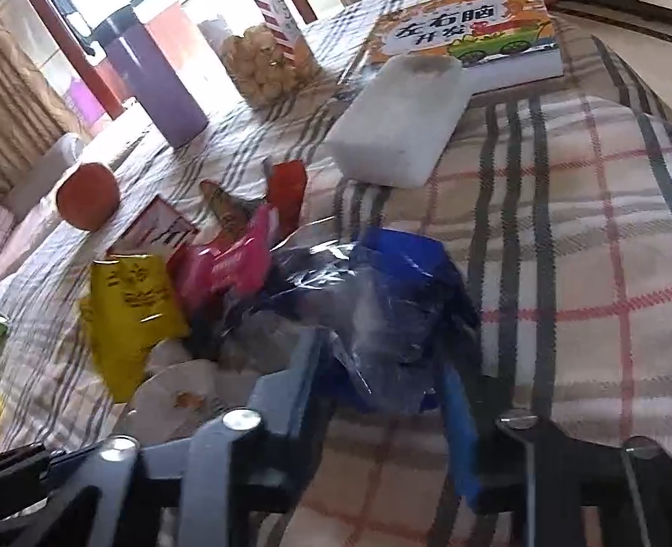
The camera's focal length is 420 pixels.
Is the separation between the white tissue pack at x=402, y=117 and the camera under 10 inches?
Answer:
yes
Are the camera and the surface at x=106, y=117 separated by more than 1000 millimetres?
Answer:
yes
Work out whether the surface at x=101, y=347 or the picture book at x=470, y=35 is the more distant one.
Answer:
the picture book at x=470, y=35
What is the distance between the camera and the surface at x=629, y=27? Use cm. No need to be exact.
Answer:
99 centimetres
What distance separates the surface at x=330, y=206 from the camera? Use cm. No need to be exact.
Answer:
22 centimetres
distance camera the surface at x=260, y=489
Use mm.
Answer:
70 millimetres
